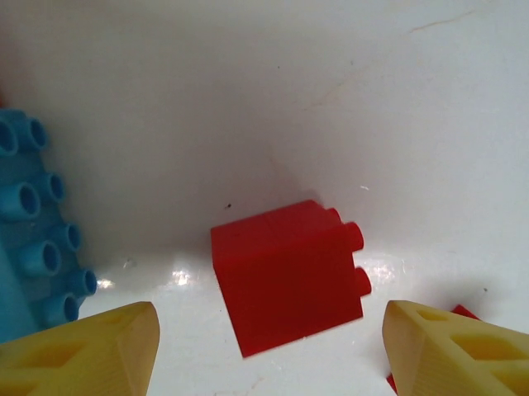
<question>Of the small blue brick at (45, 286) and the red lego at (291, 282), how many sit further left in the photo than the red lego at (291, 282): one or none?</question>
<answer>One.</answer>
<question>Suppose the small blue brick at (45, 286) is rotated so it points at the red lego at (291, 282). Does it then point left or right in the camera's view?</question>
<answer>Right.</answer>
